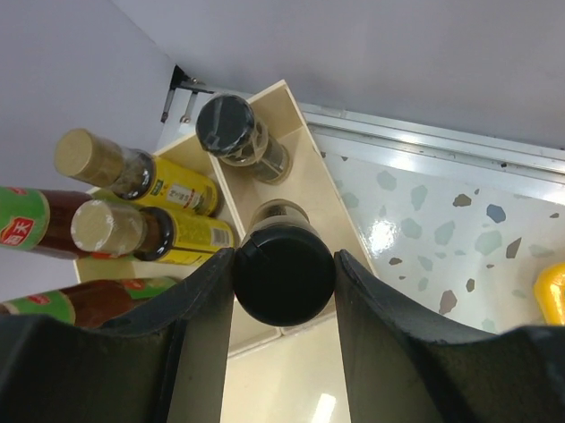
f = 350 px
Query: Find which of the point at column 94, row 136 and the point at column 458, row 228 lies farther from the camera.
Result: The point at column 458, row 228.
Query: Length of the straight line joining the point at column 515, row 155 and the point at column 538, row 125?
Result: 3.1 centimetres.
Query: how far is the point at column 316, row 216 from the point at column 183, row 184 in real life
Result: 11.6 centimetres.
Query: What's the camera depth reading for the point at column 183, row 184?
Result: 27.4 centimetres.
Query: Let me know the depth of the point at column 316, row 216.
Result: 31.2 centimetres.
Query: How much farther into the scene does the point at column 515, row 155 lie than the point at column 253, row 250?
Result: 16.5 centimetres.
